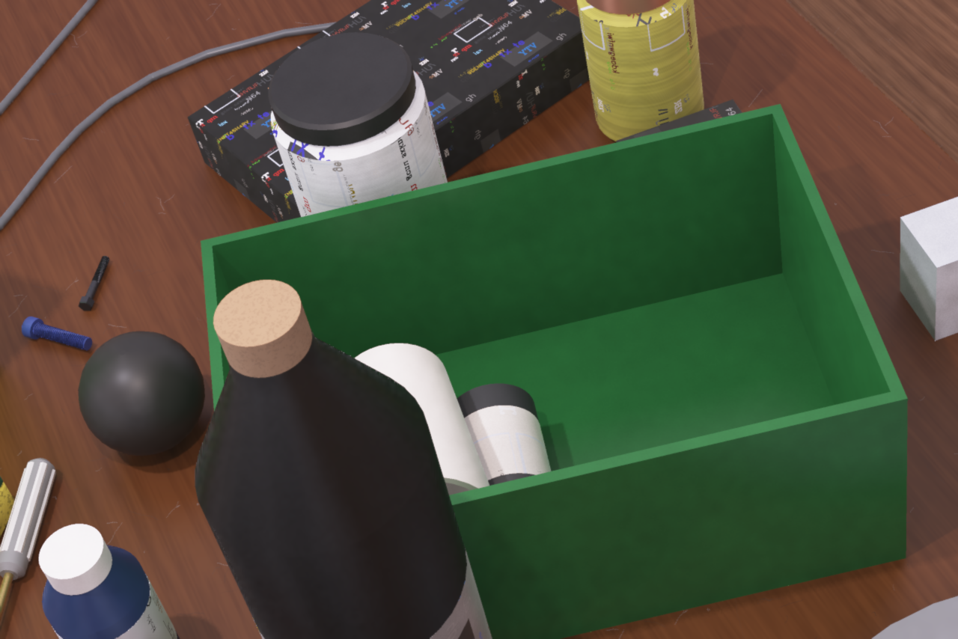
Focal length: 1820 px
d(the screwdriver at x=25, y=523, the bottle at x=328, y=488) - 37.5 centimeters
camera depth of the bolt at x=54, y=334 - 105.0 centimeters
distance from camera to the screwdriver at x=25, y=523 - 95.0 centimeters
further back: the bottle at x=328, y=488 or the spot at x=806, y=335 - The spot at x=806, y=335
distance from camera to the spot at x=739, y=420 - 93.3 centimeters
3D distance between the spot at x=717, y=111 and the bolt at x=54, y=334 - 40.5 centimeters
